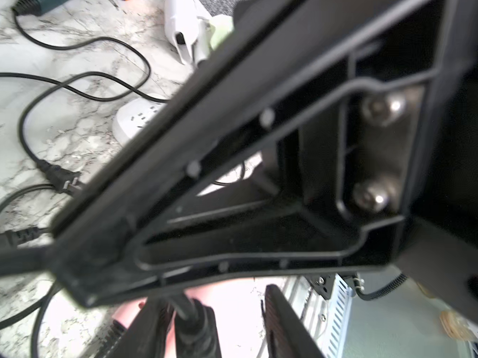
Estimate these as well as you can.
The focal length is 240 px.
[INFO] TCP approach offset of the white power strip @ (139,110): 254 mm
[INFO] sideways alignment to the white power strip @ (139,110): Left: 98 mm
